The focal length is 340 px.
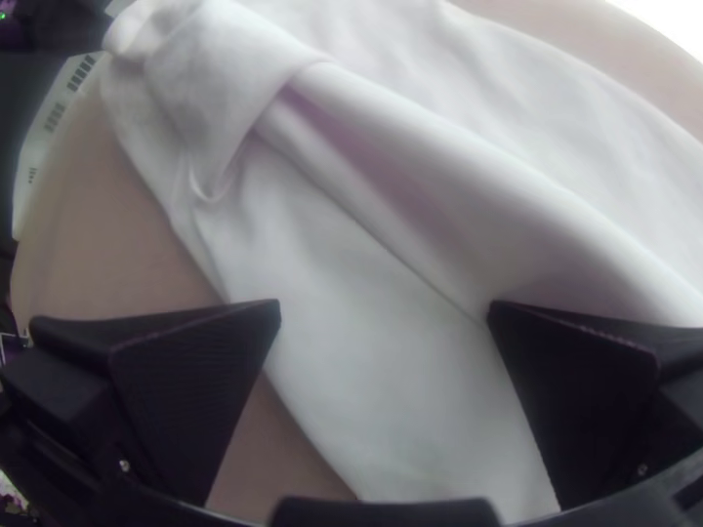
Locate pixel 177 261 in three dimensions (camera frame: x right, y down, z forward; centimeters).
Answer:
(-9.3, 0.1, 16.3)

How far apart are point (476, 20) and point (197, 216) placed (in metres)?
0.175

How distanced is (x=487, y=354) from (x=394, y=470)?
6.0 cm

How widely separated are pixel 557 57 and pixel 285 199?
5.73 inches

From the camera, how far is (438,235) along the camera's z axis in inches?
4.42

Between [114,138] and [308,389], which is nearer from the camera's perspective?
[308,389]

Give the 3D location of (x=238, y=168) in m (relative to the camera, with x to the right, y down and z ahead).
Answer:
(-0.052, -0.041, 0.141)

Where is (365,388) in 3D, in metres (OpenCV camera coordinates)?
(0.004, 0.047, 0.121)

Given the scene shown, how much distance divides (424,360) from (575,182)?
9.1 cm

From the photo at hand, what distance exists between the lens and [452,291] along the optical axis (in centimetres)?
11.6

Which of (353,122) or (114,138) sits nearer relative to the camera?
(353,122)

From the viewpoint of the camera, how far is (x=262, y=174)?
137 millimetres

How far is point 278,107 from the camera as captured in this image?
127 mm

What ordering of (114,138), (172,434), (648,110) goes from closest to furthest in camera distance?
(172,434), (648,110), (114,138)

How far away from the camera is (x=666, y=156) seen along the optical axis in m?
0.093

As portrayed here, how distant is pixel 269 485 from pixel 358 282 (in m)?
0.116

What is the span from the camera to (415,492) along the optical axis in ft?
0.360

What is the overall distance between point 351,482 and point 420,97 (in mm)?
165

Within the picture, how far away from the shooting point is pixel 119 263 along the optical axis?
20.2cm

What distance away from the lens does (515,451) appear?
0.328 feet

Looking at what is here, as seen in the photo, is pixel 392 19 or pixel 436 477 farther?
pixel 392 19

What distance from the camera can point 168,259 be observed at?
0.545 feet

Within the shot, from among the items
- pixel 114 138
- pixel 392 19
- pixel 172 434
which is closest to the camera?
pixel 172 434
